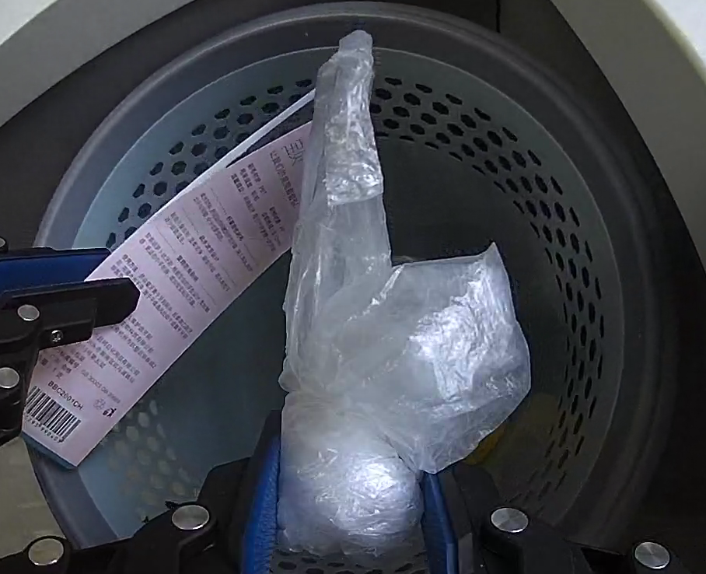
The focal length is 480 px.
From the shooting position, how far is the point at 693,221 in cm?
9.3

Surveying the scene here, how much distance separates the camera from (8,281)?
12.9 centimetres

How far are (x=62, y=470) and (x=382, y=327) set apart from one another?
0.546ft

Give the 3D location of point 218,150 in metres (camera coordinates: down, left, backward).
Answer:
(-0.074, 0.072, -0.242)

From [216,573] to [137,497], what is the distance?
0.526 feet

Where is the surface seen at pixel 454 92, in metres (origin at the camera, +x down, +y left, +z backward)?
(-0.083, -0.043, -0.188)

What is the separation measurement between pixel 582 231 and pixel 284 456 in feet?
0.444

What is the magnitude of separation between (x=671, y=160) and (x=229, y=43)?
175 millimetres

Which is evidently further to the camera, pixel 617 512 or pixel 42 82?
pixel 42 82

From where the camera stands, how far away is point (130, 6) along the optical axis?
150mm

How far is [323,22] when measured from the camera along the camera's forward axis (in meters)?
0.177

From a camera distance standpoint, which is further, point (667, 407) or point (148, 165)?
point (148, 165)

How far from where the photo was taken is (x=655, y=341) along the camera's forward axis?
0.117 m

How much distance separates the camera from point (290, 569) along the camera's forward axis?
19.5 centimetres

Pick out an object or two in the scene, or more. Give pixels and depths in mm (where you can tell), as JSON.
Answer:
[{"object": "crumpled clear bag", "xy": [400, 349]}, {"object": "pink printed card", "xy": [183, 287], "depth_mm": 177}]

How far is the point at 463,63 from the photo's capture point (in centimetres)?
16.8

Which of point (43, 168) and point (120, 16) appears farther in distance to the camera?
point (43, 168)

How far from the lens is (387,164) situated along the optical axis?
27.4 centimetres
